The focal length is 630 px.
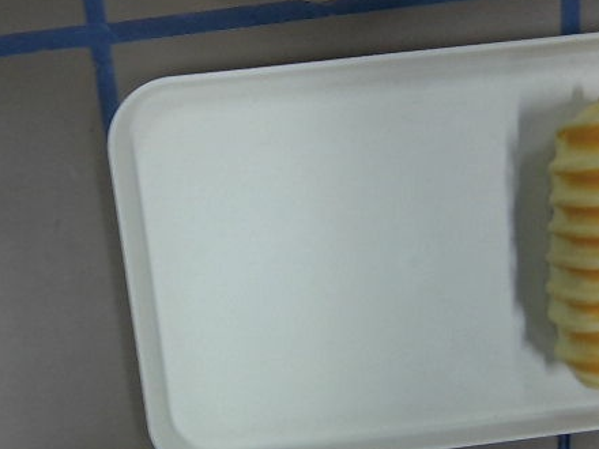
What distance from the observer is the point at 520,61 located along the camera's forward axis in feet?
1.112

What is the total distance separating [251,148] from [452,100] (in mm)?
108

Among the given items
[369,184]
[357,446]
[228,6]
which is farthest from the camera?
[357,446]

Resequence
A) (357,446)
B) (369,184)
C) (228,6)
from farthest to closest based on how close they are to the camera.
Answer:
(357,446) > (369,184) > (228,6)

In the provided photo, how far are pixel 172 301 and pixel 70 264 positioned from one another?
2.33 inches

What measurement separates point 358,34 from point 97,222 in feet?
0.554

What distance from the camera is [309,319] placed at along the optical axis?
356 mm

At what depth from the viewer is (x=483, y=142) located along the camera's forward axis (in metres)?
0.346

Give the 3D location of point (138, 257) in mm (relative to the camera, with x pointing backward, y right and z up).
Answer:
(-335, -87, -18)

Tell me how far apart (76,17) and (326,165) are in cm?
14.7

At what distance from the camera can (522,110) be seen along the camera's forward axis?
0.345 m

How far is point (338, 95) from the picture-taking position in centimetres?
33.2

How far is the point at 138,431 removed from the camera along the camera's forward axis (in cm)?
36.1

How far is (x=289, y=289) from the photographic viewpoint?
35.1 cm

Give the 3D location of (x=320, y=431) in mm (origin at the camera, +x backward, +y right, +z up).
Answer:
(-371, 13, -124)

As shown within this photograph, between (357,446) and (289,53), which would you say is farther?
(357,446)

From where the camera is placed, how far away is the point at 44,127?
1.053 feet

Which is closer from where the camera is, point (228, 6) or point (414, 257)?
point (228, 6)

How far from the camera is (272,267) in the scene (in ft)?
1.140

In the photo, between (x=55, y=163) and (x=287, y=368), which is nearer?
(x=55, y=163)

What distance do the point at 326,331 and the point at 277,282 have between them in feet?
0.134

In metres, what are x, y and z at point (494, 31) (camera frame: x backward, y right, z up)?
(-0.337, 0.100, 0.099)

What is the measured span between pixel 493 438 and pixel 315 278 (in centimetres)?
14.6
